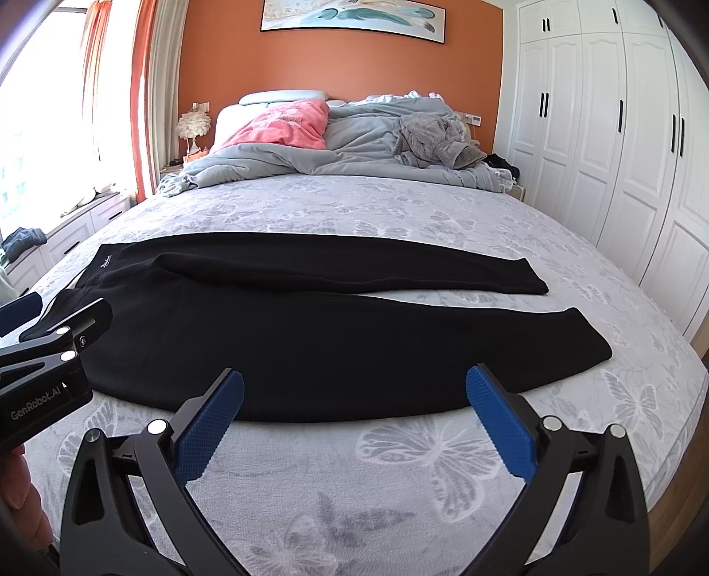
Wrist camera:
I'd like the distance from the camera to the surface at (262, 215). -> About 63.9 cm from the camera.
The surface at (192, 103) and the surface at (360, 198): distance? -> I'd say 202.8 cm.
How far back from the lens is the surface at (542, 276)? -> 47.0 cm, roughly.
